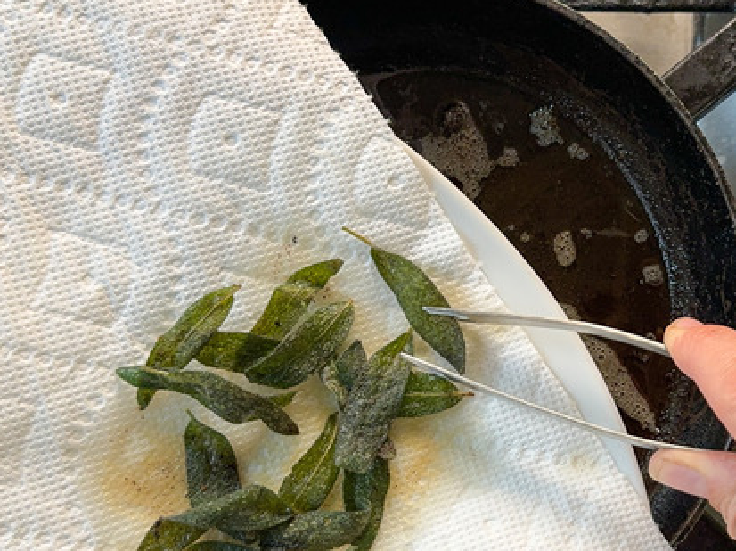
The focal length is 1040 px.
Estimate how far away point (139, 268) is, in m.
0.32
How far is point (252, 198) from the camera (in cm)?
32.5
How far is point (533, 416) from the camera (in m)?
0.33
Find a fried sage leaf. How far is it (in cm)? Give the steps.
Pixel: (216, 396)
Opposite edges: (118, 368), (300, 430)
Size in pixels = √((300 - 118)² + (430 - 368)²) = 192 px
Actual size ≈ 5.9 cm
Distance = focal length · actual size / size in pixels = 1040 · 5.9 / 192 = 32.0 cm
